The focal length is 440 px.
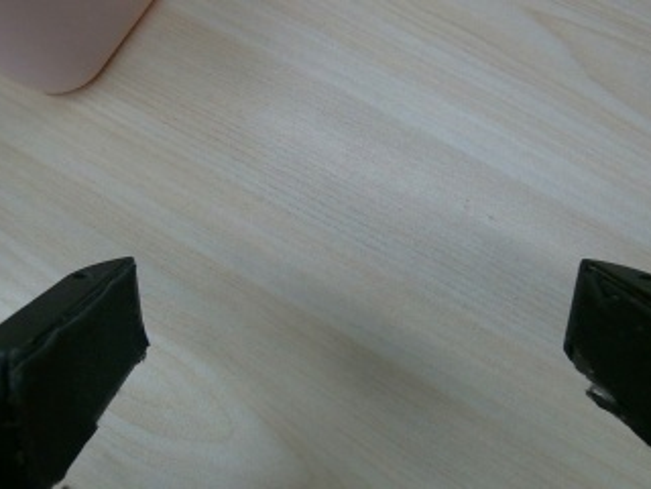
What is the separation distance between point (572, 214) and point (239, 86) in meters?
0.134

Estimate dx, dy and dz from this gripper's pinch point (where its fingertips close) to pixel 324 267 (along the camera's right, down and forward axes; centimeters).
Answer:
(-0.6, 0.2, 4.5)

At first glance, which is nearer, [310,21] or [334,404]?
[334,404]

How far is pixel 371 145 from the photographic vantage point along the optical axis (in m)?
0.167

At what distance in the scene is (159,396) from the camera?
0.486ft

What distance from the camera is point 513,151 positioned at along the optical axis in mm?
167

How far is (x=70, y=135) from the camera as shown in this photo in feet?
0.548

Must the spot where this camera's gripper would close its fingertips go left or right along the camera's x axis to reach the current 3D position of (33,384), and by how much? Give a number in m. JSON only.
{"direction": "left", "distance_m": 0.045}

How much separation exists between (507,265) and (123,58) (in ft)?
0.551

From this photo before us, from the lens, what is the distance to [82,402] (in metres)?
0.069

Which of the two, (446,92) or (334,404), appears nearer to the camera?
(334,404)

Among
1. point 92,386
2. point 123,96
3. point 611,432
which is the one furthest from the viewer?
point 123,96

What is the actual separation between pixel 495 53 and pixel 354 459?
6.29 inches

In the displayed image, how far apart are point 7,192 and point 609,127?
0.229 meters

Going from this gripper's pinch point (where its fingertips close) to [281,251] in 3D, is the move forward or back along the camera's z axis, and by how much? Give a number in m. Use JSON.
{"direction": "forward", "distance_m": 0.046}

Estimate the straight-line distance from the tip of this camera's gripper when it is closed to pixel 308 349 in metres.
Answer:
0.051

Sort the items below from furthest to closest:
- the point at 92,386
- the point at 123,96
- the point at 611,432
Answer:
the point at 123,96 > the point at 611,432 > the point at 92,386

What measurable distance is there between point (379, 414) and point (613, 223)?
0.109m

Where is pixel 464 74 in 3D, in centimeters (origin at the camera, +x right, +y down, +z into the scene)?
(5.5, -6.7, 17.4)

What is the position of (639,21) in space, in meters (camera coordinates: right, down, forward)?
(0.126, -0.090, 0.180)

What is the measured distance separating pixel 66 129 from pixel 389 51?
5.11 inches

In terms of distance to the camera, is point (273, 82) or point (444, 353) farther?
point (273, 82)

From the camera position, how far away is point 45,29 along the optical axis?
14.1cm

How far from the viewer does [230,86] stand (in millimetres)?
172

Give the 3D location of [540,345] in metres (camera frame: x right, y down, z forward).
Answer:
(0.074, 0.035, 0.153)

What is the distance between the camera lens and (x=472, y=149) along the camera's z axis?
0.549 feet

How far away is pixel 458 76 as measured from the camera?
0.570 feet
